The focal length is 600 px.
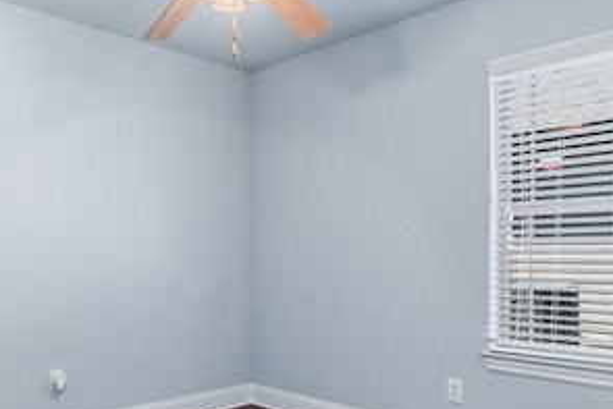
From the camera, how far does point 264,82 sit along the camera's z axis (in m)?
4.66

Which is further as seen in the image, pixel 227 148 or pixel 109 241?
pixel 227 148

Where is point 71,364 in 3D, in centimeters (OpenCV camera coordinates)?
(-143, 97, 339)

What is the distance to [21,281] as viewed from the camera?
320 centimetres

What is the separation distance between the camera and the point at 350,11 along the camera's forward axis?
368 centimetres

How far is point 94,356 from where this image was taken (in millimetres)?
3510

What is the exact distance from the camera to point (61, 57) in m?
3.53

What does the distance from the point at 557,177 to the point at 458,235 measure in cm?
57

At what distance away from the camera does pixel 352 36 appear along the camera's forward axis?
4.08 m

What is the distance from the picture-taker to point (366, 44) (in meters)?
4.02

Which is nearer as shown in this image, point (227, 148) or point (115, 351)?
point (115, 351)

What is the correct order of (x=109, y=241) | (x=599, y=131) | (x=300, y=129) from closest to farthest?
(x=599, y=131) → (x=109, y=241) → (x=300, y=129)

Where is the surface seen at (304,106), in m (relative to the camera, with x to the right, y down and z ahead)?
(-0.05, -0.67, 4.37)

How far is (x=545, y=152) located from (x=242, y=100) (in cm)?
225

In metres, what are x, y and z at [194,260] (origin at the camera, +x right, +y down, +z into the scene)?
(-0.82, 0.41, 4.20)

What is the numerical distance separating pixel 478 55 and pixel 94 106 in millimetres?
2253

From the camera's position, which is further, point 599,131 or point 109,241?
point 109,241

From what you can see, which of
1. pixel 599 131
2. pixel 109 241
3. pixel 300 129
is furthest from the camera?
pixel 300 129

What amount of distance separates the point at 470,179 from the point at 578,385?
3.87 feet

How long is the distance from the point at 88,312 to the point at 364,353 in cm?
178

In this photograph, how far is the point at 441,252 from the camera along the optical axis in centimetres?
356

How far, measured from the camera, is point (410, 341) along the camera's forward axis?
12.0 ft

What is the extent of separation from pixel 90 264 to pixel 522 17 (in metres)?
2.76
